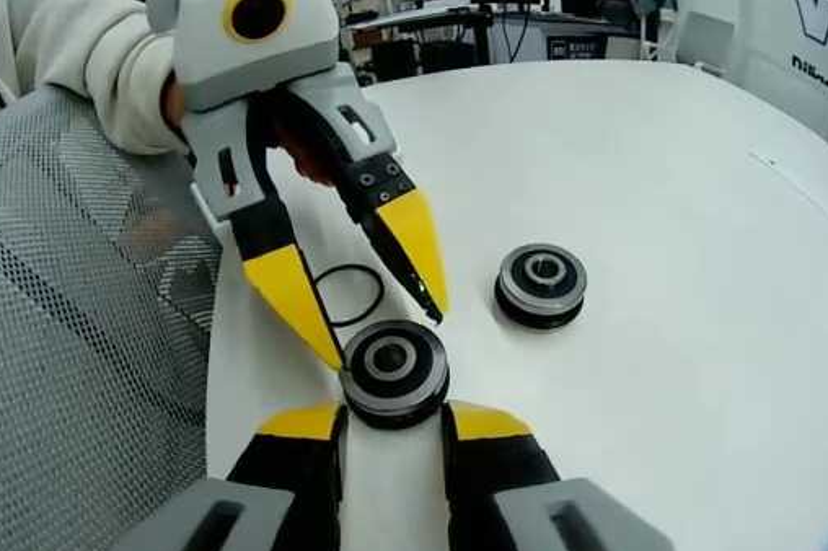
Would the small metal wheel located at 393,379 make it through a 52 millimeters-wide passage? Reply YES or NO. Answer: YES.
